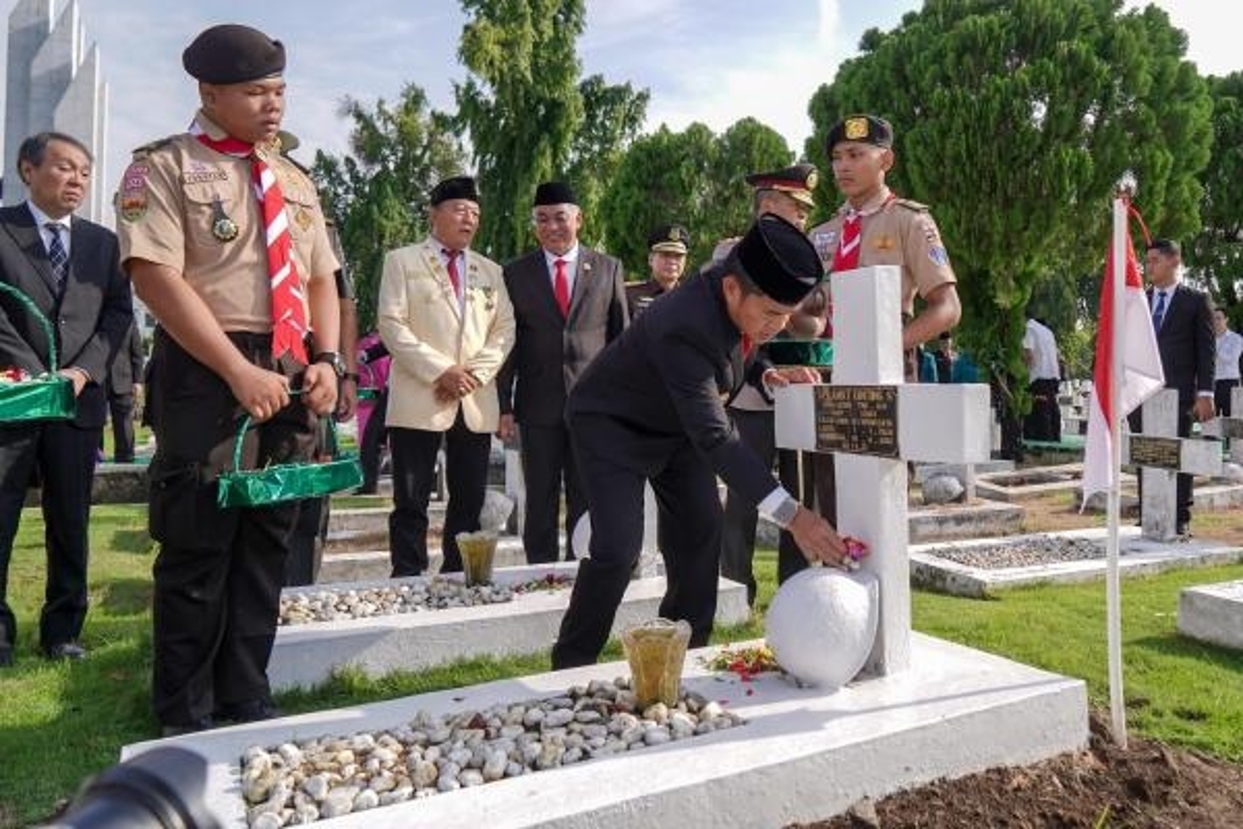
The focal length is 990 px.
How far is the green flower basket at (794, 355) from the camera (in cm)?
464.8
